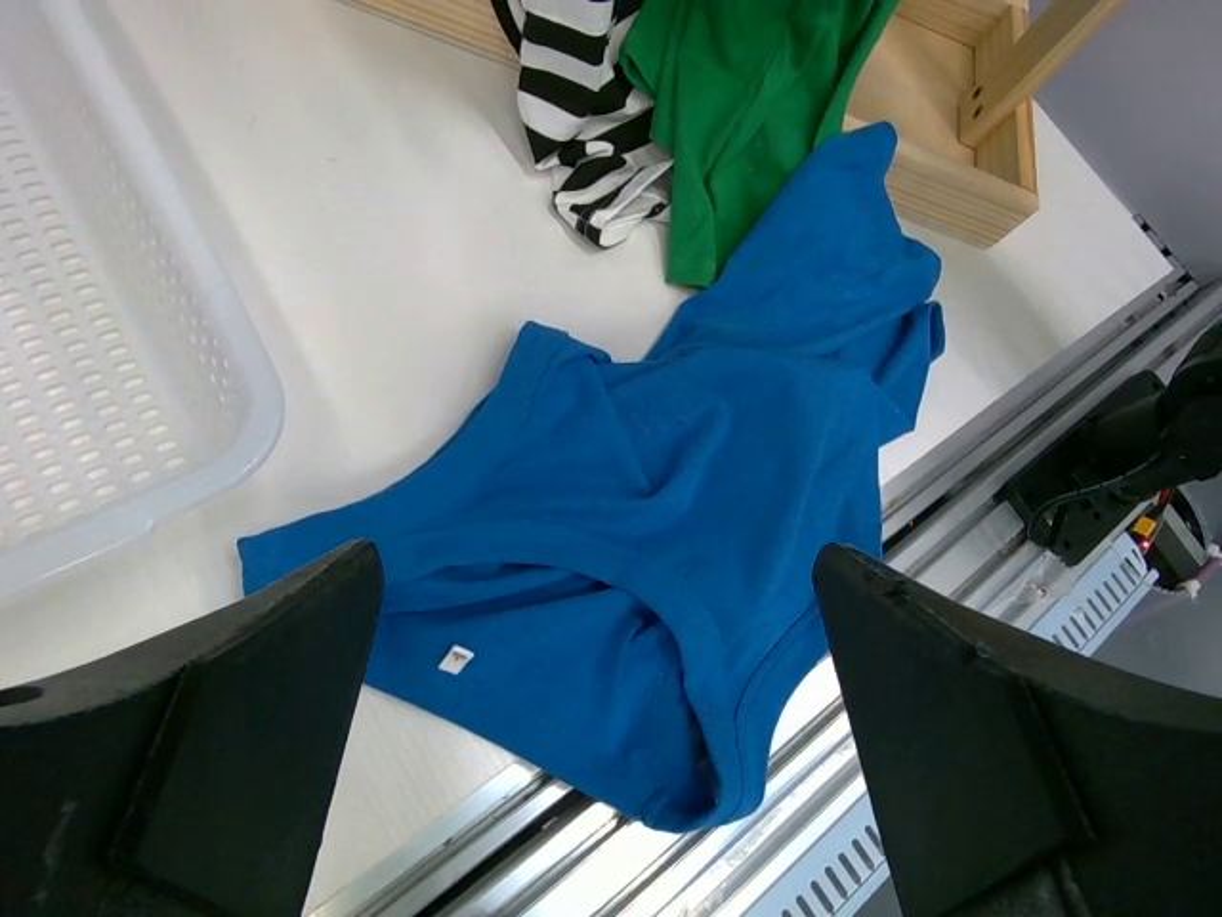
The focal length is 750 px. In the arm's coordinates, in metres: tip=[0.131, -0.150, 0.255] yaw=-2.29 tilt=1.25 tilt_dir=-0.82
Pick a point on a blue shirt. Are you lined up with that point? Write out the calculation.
Blue shirt: at (688, 516)
Where the gripper would land if lowered straight down: (471, 670)
Gap right in the picture ≈ 0.110 m
Gap up in the picture ≈ 0.086 m
Picture right, in the arm's axes = (cos(yaw), sin(yaw)) = (cos(-2.29), sin(-2.29)) = (-0.659, -0.752)
Picture up, in the arm's axes = (-sin(yaw), cos(yaw)) = (0.752, -0.659)
Move = gap right × picture right + gap up × picture up = 0.110 × (-0.659, -0.752) + 0.086 × (0.752, -0.659) = (-0.008, -0.139) m
New position = tip + move = (0.131, -0.150) + (-0.008, -0.139) = (0.123, -0.289) m
Length of the move = √((-0.008)² + (-0.139)²) = 0.139 m
Lined up (within 0.02 m)? 0.139 ≥ 0.02, so no
